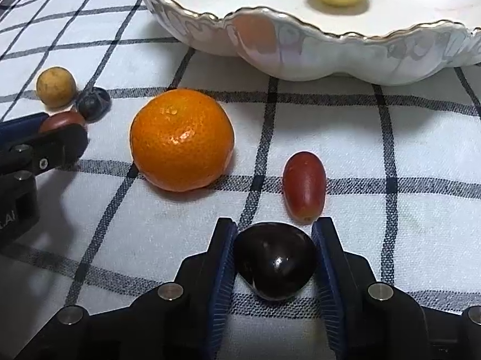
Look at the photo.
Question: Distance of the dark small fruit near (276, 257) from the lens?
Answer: The dark small fruit near (276, 257) appears at a camera distance of 4.1 inches.

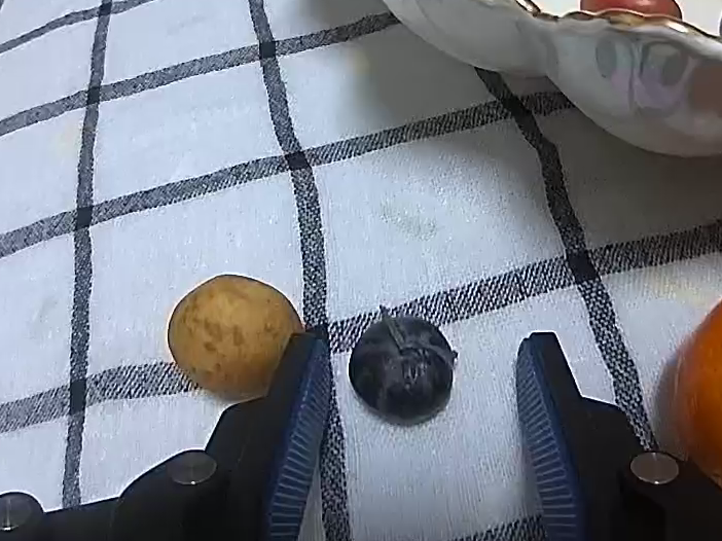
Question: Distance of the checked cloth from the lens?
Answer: The checked cloth appears at a camera distance of 7.4 inches.

